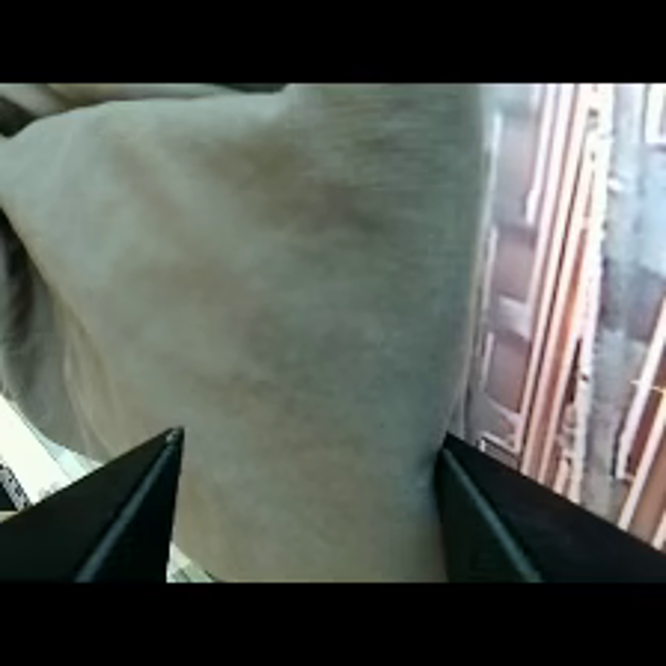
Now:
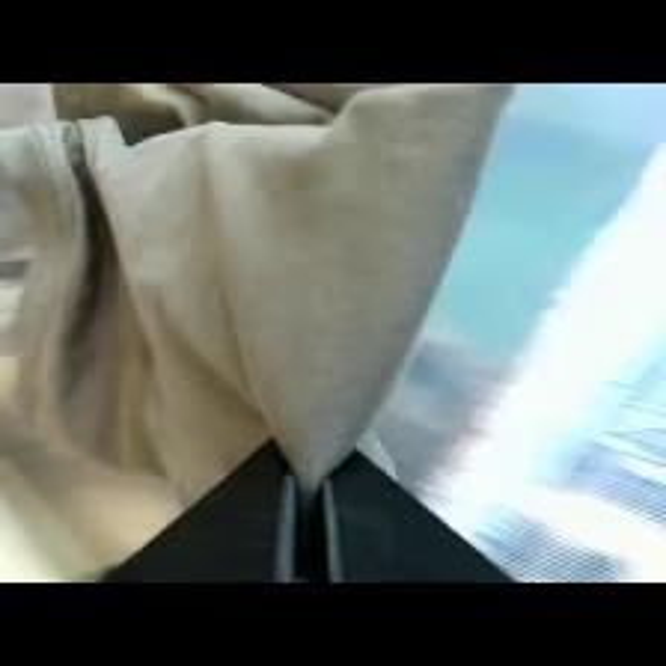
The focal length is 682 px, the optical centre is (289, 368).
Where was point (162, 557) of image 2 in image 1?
on the gripper
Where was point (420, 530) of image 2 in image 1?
on the gripper
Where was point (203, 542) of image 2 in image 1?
on the gripper
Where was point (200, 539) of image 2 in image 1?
on the gripper
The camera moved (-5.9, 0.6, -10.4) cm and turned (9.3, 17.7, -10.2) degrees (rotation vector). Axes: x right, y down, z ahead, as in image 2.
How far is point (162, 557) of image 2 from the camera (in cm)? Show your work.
In image 1: it moves with the camera, so can't triangulate
Depth ≈ 10.2 cm
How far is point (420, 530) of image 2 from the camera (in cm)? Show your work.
In image 1: it moves with the camera, so can't triangulate
Depth ≈ 11.2 cm
